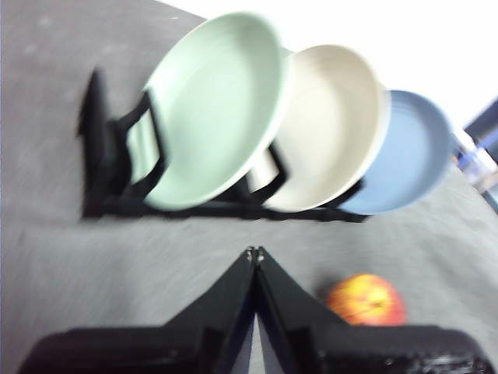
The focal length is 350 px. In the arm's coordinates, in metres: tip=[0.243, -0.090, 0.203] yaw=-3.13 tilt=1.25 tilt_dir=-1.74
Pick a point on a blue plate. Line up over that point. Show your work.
Blue plate: pixel (410, 164)
Spot straight below the gripper: below the image
Gap right in the image ≈ 0.283 m
Gap up in the image ≈ 0.307 m
Image right, in the arm's axes = (cos(yaw), sin(yaw)) = (cos(-3.13), sin(-3.13)) = (-1.000, -0.012)
Image up, in the arm's axes = (-sin(yaw), cos(yaw)) = (0.012, -1.000)
Move = gap right · image right + gap up · image up = 0.283 · (-1.000, -0.012) + 0.307 · (0.012, -1.000) = (-0.279, -0.310) m
Goal = tip + move = (0.243, -0.090) + (-0.279, -0.310) = (-0.036, -0.400) m
Length of the move = √((-0.279)² + (-0.310)²) = 0.417 m
Lined up to begin with (within 0.02 m)? 0.417 ≥ 0.02, so no
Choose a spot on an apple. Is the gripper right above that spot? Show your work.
Apple: pixel (363, 299)
Spot straight below the gripper: below the image
Gap right in the image ≈ 0.192 m
Gap up in the image ≈ 0.107 m
Image right, in the arm's axes = (cos(yaw), sin(yaw)) = (cos(-3.13), sin(-3.13)) = (-1.000, -0.012)
Image up, in the arm's axes = (-sin(yaw), cos(yaw)) = (0.012, -1.000)
Move = gap right · image right + gap up · image up = 0.192 · (-1.000, -0.012) + 0.107 · (0.012, -1.000) = (-0.191, -0.109) m
Goal = tip + move = (0.243, -0.090) + (-0.191, -0.109) = (0.052, -0.199) m
Length of the move = √((-0.191)² + (-0.109)²) = 0.220 m
Lined up (within 0.02 m)? 0.220 ≥ 0.02, so no
